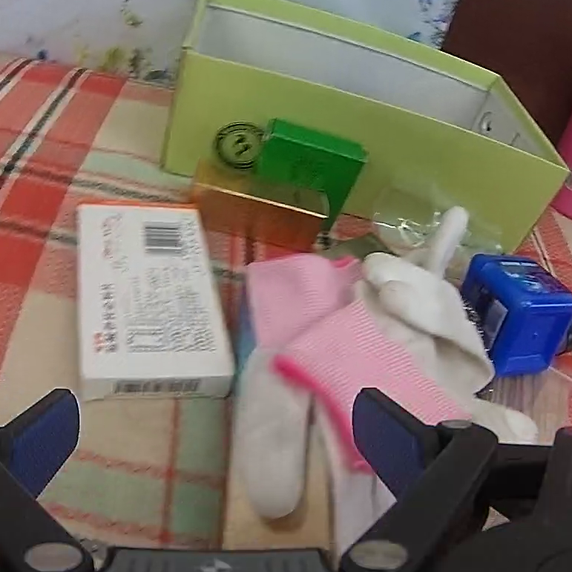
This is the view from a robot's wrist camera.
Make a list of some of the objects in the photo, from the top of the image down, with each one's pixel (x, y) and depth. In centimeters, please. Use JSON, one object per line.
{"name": "green small box", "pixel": [291, 153], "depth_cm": 31.7}
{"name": "clear plastic container", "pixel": [404, 219], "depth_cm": 36.2}
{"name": "white box", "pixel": [151, 320], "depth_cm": 24.5}
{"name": "pink and white cloth", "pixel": [326, 331], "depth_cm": 22.3}
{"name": "brown box", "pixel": [310, 525], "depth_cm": 17.8}

